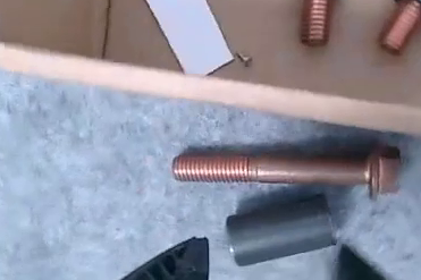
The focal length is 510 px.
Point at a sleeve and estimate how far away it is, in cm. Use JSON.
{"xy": [280, 228], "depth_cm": 16.4}
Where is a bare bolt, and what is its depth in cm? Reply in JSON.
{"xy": [280, 170], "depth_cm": 16.8}
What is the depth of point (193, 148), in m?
0.180
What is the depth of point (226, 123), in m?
0.178
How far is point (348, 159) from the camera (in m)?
0.164
